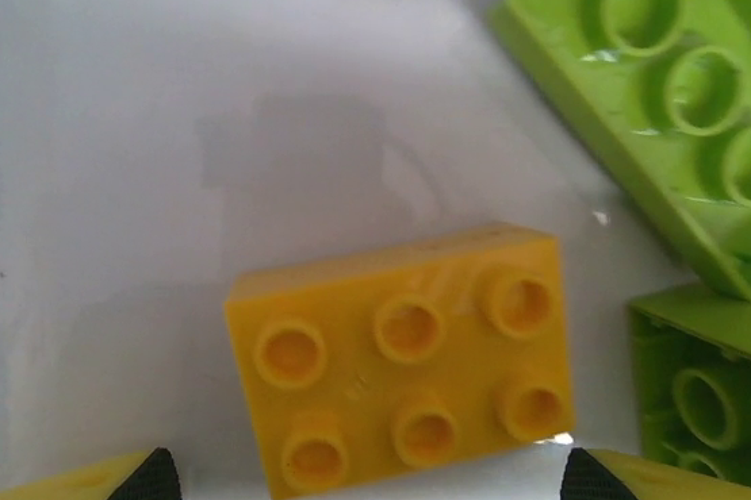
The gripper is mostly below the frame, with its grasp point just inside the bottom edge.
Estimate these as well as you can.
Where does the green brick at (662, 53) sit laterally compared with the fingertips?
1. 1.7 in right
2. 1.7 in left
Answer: 1. 1.7 in right
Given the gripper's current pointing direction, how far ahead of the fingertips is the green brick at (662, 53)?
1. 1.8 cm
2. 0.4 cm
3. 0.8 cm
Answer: 1. 1.8 cm
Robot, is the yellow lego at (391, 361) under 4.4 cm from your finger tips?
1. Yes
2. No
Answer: 1. Yes
